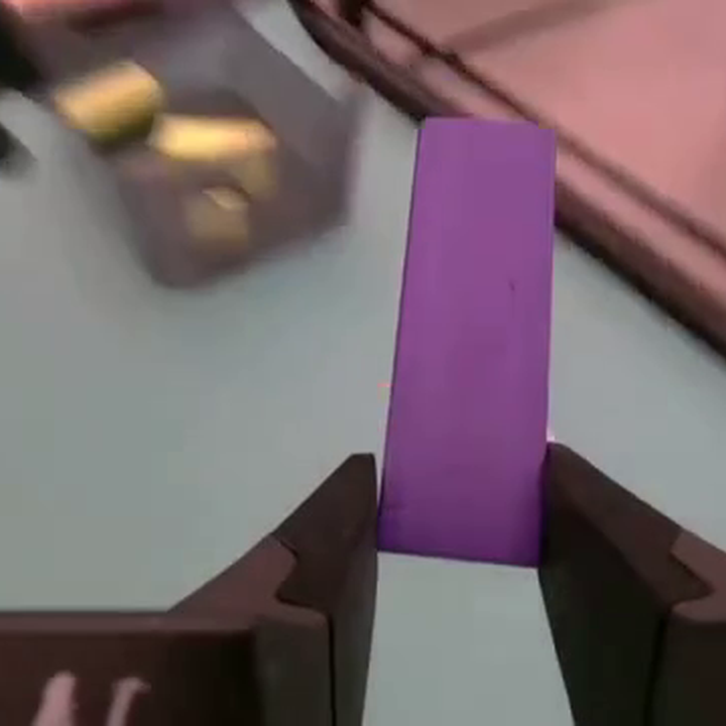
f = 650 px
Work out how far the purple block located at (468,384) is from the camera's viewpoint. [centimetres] around 10.3 centimetres
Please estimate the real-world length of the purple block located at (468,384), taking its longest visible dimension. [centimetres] around 7.3 centimetres
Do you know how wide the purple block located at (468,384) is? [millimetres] around 24 millimetres
